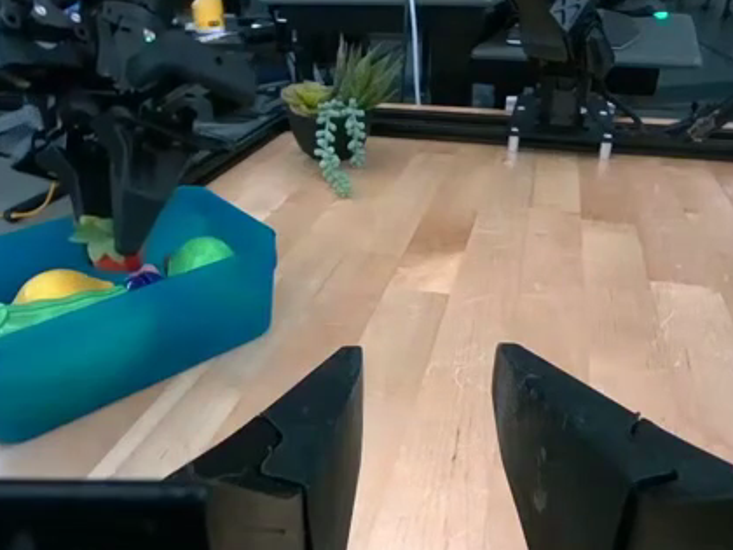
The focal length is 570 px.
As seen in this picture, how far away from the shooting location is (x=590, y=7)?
0.601 meters

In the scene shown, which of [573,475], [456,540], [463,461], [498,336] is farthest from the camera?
[498,336]

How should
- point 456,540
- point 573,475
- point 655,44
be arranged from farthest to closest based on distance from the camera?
point 655,44, point 456,540, point 573,475

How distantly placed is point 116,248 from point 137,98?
85mm

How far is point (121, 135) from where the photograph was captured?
30.9 cm

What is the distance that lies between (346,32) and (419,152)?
50.6cm

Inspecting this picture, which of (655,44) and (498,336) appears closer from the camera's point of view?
(498,336)

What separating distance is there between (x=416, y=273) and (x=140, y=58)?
23.7 centimetres

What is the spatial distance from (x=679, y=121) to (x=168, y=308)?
2.039 ft

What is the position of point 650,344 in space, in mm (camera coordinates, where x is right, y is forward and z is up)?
(177, 350, -44)

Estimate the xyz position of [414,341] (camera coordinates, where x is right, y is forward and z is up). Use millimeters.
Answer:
(30, 358, -42)

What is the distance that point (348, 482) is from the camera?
8.8 centimetres

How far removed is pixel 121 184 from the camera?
31.5 centimetres

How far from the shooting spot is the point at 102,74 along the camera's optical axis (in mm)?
307

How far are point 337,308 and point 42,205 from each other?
2751 mm

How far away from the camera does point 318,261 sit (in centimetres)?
45.4

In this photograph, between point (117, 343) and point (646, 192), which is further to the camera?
point (646, 192)

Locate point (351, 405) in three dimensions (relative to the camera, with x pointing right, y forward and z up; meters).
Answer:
(-0.002, 0.086, -0.020)

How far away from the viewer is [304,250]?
18.49 inches

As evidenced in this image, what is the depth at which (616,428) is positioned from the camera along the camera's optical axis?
0.072m

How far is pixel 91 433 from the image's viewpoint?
0.971ft

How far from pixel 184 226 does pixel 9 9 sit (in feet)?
0.577

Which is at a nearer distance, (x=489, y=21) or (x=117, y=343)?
(x=117, y=343)
